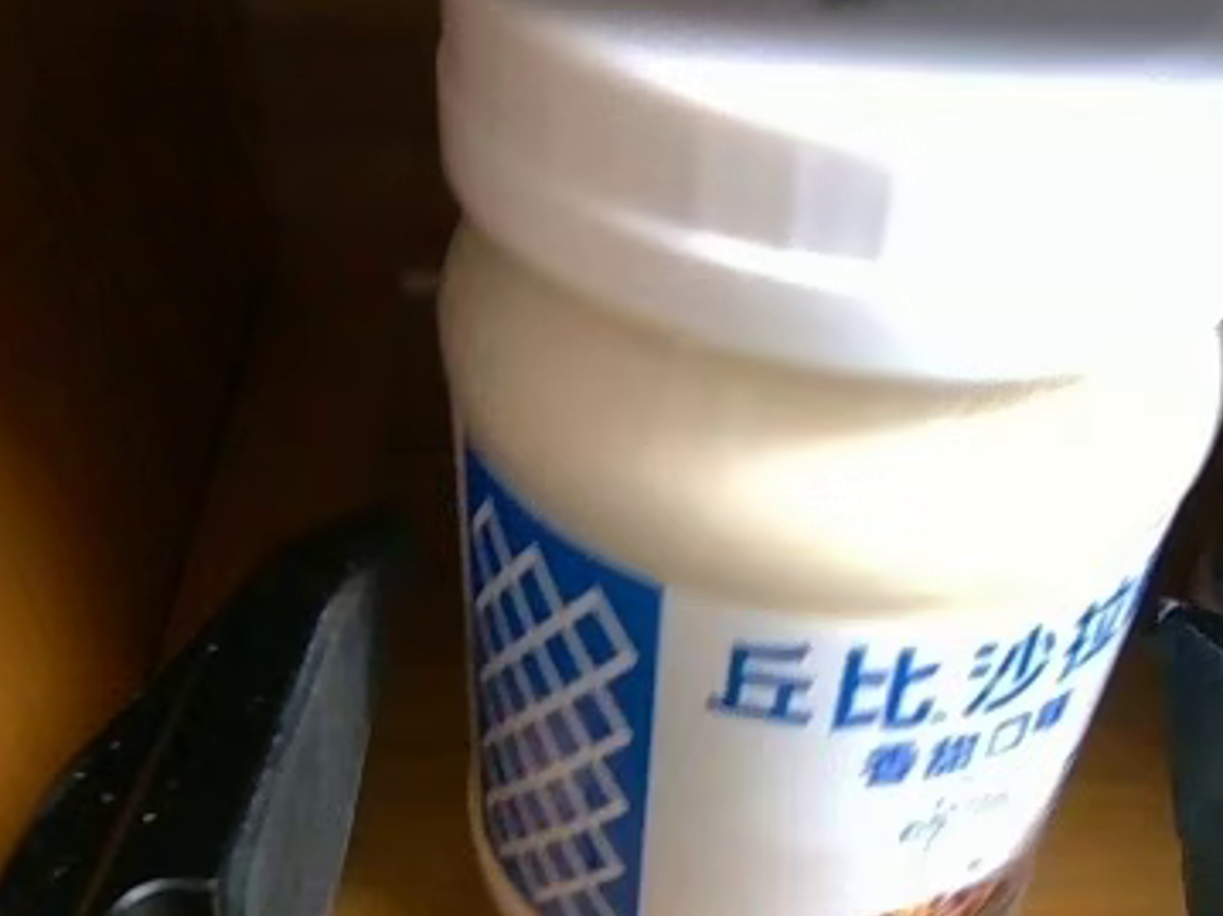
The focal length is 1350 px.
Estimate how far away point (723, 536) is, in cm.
8.2
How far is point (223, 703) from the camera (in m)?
0.08
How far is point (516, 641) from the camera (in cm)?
10.1
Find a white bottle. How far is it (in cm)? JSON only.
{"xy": [870, 144], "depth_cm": 6.5}
